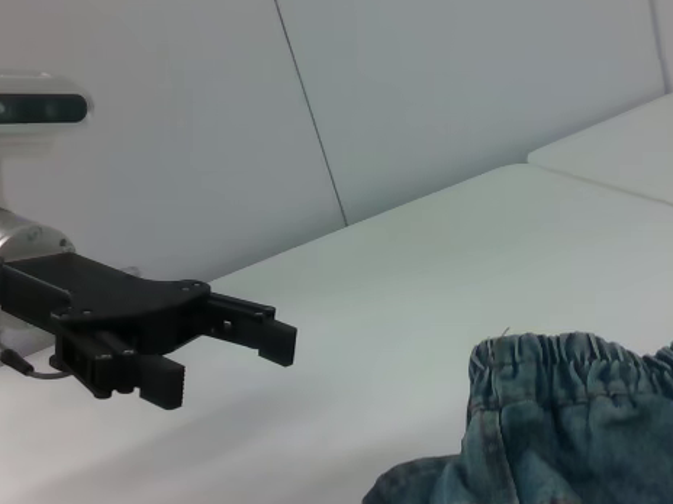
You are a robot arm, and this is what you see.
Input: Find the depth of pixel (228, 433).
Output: Its depth is about 58.9 centimetres.
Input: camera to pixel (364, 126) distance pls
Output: Looks like 89.9 centimetres.
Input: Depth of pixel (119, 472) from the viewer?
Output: 58.6 centimetres or so.
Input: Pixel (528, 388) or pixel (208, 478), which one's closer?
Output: Should be pixel (528, 388).
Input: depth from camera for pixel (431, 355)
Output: It's 60.1 centimetres away.
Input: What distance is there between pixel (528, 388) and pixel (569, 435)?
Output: Around 2.8 centimetres, point to point.
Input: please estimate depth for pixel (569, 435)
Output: Pixel (569, 435) sits about 42.0 centimetres away.
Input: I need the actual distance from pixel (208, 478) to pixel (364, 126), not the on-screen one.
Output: They're about 45.5 centimetres apart.
